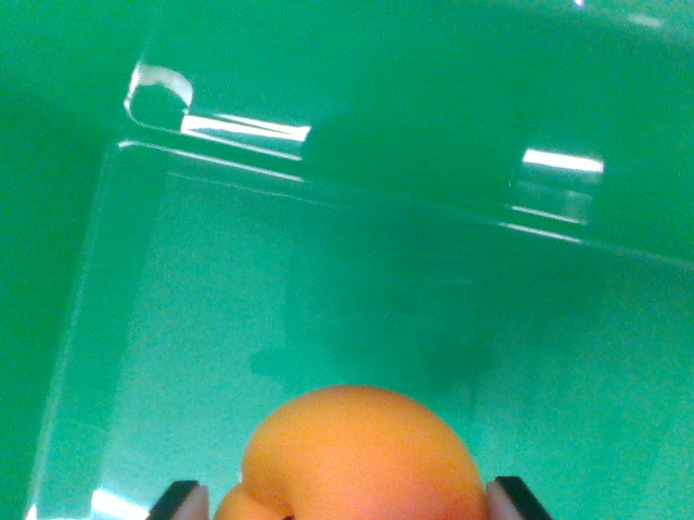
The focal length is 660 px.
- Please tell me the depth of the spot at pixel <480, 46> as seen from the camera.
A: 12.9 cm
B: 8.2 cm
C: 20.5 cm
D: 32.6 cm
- A
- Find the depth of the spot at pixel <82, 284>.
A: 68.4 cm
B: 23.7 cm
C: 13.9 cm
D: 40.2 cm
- B
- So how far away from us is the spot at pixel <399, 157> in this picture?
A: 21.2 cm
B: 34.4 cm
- A
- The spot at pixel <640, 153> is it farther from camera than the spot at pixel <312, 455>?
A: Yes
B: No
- A
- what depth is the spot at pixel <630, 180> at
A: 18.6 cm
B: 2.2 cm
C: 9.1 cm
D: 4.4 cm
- A
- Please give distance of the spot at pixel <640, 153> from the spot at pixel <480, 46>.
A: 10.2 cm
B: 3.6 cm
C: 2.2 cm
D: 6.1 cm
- D
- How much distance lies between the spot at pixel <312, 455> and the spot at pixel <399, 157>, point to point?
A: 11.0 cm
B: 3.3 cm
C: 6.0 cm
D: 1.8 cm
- A
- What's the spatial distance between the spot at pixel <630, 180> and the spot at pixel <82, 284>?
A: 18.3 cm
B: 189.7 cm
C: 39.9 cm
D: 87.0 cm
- A
